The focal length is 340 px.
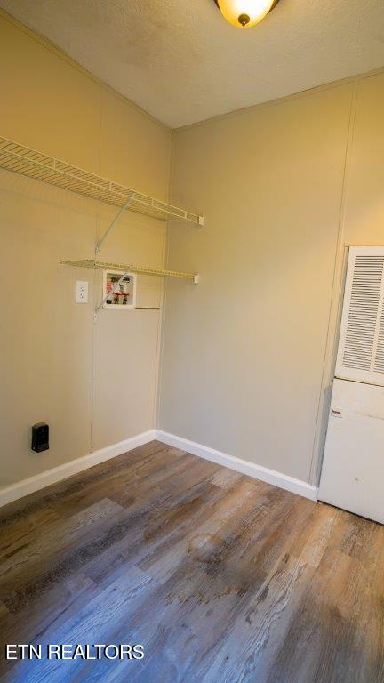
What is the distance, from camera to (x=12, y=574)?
146cm

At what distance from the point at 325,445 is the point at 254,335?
825 mm

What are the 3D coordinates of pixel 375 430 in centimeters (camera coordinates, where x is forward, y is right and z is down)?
(192, 105, 51)

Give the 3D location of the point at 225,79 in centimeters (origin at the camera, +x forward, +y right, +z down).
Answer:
(198, 20, -155)

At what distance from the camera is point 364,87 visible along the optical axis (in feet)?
6.12

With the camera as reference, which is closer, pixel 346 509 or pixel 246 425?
pixel 346 509

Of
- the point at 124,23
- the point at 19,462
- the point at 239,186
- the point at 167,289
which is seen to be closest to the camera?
the point at 124,23

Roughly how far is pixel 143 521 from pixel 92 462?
0.71 metres

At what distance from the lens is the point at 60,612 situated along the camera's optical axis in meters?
1.31

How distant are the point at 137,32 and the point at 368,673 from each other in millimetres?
2859

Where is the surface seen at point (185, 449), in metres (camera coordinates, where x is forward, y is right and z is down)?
(2.73, -0.05, 0.88)

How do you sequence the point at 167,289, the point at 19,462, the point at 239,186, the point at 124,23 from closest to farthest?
the point at 124,23 < the point at 19,462 < the point at 239,186 < the point at 167,289

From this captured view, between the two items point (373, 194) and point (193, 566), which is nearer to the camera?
point (193, 566)

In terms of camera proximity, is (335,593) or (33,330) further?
(33,330)

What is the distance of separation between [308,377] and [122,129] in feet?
6.75

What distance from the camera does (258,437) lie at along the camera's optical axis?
2.37m

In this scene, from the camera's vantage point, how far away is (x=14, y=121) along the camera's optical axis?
5.63 feet

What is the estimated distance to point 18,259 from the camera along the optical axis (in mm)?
1818

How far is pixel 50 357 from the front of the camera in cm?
205

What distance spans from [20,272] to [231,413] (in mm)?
1656

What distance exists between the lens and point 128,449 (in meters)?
2.67

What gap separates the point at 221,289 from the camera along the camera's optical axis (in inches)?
97.3

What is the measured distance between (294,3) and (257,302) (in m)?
1.47
